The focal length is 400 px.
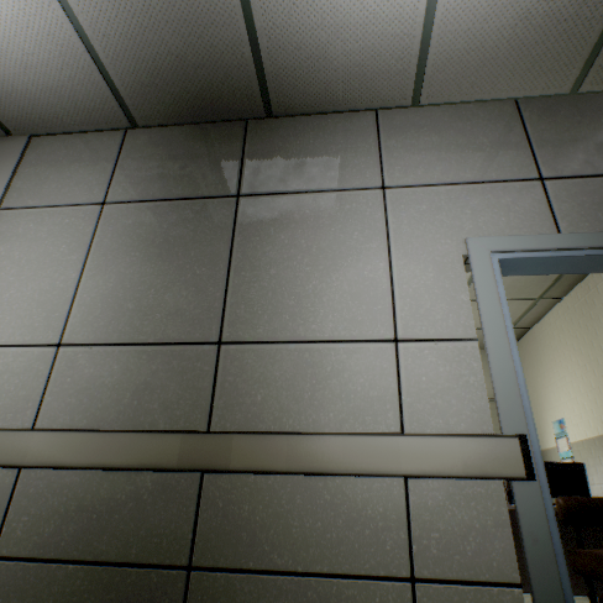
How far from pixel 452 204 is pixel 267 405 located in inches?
61.5

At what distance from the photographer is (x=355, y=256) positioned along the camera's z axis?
2.24 m

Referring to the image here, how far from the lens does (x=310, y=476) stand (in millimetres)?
1760

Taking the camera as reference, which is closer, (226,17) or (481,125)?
(226,17)

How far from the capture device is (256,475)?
1.79m

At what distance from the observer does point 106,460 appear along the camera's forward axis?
1.84m

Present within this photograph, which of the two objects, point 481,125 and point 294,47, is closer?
point 294,47

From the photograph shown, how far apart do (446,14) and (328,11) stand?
0.65 m

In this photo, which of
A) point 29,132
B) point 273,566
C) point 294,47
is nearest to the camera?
point 273,566

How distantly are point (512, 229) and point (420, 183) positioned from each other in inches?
23.2

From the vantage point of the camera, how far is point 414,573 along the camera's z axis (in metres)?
1.56

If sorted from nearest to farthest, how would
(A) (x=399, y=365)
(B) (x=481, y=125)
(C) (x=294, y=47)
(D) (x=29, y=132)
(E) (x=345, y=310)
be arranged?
(A) (x=399, y=365), (E) (x=345, y=310), (C) (x=294, y=47), (B) (x=481, y=125), (D) (x=29, y=132)

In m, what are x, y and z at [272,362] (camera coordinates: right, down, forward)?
(-0.15, 0.31, 2.02)

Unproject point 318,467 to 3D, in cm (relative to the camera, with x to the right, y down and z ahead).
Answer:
(7, 73, 173)

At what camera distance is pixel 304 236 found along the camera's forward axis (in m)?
2.34

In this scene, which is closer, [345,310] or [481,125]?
[345,310]

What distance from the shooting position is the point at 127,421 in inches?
77.3

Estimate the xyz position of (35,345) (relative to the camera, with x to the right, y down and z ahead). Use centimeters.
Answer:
(-149, 25, 222)

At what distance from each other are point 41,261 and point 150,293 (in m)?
0.81

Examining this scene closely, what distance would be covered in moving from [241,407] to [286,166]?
1.58 metres

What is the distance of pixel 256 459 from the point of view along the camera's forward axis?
5.81 ft

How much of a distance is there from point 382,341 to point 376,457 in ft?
1.84

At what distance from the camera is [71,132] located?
299 centimetres
